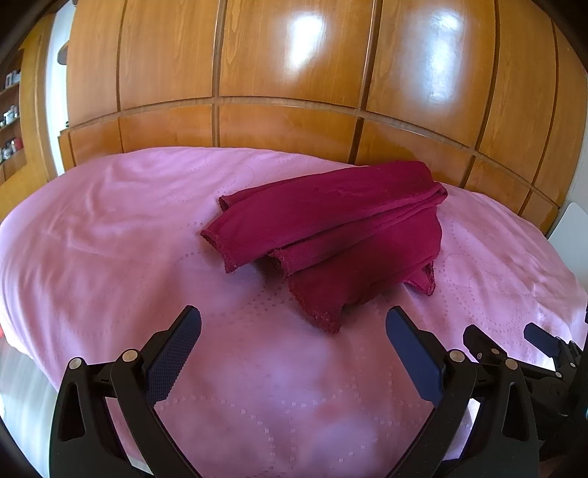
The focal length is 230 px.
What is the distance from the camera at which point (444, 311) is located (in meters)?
0.189

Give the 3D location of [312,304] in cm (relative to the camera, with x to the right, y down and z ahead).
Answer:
(1.5, 4.5, 17.2)

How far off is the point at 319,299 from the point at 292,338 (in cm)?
3.8

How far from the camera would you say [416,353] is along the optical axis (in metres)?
0.074

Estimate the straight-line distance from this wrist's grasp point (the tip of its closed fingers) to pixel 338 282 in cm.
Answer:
6.6

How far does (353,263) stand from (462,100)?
651mm

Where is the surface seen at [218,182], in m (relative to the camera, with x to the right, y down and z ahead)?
(-0.123, -0.106, 0.352)

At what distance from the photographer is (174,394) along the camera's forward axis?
0.117 metres

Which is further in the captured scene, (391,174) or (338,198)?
(391,174)

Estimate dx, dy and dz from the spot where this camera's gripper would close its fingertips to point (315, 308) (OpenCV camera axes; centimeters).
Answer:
(1.7, 1.3, 4.0)

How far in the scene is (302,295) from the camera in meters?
0.176

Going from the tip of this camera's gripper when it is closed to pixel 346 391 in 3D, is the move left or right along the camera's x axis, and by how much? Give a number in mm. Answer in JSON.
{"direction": "right", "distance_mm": 39}

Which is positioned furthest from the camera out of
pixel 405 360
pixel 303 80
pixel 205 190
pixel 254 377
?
pixel 303 80

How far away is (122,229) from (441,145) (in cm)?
76.5

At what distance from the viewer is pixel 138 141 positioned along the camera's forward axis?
1.861 ft

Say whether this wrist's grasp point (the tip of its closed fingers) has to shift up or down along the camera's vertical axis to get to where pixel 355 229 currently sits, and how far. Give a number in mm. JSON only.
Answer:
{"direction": "up", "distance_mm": 51}

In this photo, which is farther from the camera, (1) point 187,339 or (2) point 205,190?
(2) point 205,190

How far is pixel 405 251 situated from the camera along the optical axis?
0.732 feet

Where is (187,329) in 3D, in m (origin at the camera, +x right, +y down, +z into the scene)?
(-0.048, 0.038, 0.091)

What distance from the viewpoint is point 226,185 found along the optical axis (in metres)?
0.346

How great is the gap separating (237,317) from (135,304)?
99 millimetres

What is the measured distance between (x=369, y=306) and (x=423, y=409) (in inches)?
4.32

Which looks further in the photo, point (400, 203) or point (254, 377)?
point (400, 203)

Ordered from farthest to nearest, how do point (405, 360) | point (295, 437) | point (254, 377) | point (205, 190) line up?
point (205, 190) > point (254, 377) > point (295, 437) > point (405, 360)

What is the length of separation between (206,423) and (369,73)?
2.269ft

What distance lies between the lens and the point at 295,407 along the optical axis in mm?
127

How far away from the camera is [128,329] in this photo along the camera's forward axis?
146 millimetres
